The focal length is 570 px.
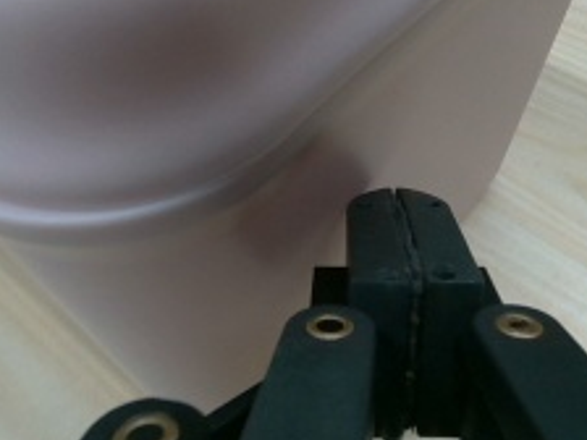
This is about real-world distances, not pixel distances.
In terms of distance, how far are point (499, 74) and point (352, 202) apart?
65 millimetres

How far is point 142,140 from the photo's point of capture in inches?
2.71

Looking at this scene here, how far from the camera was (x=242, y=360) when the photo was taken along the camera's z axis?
13.0 centimetres

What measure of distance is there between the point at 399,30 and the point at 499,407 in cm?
5.2

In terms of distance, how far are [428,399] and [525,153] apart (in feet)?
0.559

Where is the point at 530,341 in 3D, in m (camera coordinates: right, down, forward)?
(0.029, 0.015, 0.067)

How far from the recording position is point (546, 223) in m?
0.205

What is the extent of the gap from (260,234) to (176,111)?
2.7 cm

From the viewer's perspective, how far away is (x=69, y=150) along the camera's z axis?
70mm

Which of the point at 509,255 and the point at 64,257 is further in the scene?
the point at 509,255

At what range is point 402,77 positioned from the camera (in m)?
0.090

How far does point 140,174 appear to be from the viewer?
2.80 inches

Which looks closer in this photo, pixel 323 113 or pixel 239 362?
pixel 323 113

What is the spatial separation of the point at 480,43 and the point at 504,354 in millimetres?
71

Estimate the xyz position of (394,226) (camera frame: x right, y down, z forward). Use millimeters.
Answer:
(17, 1, 93)

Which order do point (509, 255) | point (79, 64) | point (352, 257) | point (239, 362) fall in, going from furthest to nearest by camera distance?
point (509, 255)
point (239, 362)
point (352, 257)
point (79, 64)

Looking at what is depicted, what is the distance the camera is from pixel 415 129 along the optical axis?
113mm

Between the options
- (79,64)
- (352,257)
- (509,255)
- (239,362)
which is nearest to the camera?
(79,64)

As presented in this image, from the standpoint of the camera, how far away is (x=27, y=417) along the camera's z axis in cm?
17.5

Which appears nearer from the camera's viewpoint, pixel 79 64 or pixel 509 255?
pixel 79 64

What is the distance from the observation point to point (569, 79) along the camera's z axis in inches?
9.71

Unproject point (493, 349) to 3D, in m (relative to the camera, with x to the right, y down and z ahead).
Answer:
(0.024, 0.015, 0.066)
